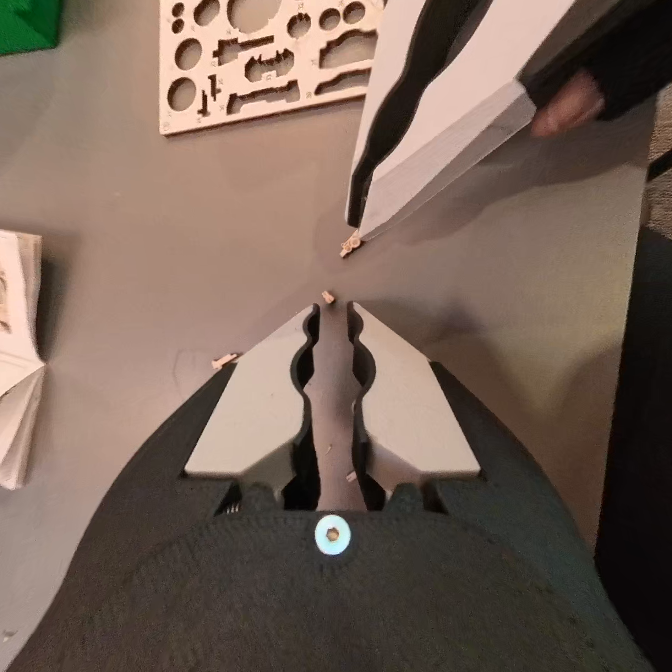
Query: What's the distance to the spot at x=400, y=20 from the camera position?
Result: 8.7 centimeters
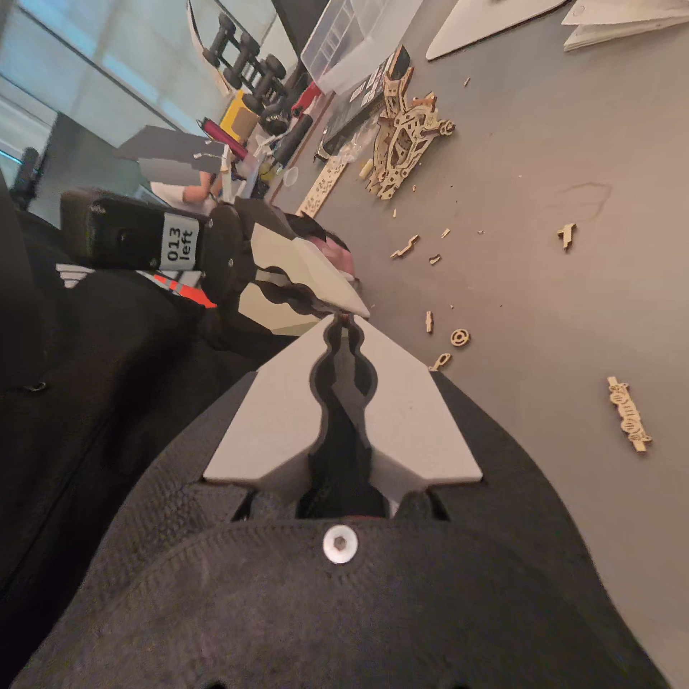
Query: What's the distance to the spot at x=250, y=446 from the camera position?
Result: 7.0 centimeters
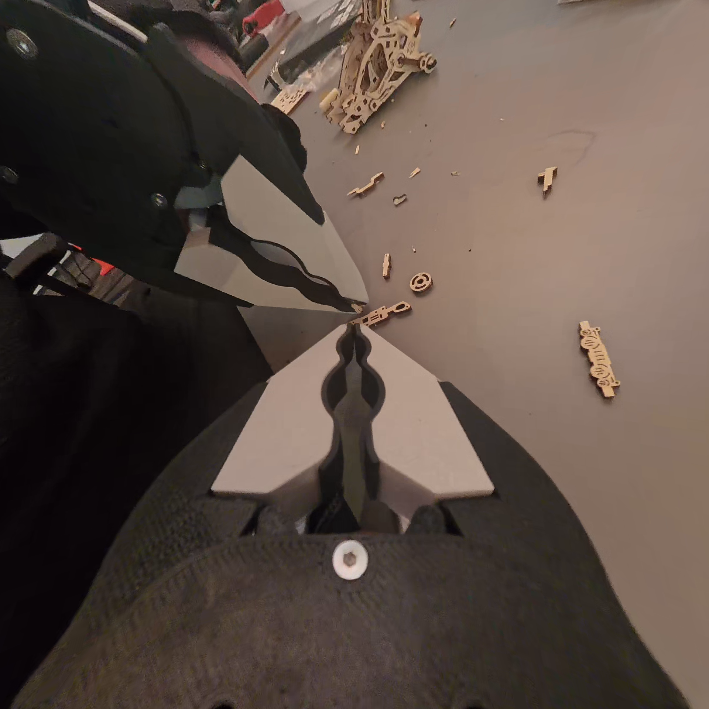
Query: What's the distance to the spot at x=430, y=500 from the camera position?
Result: 6.4 centimeters
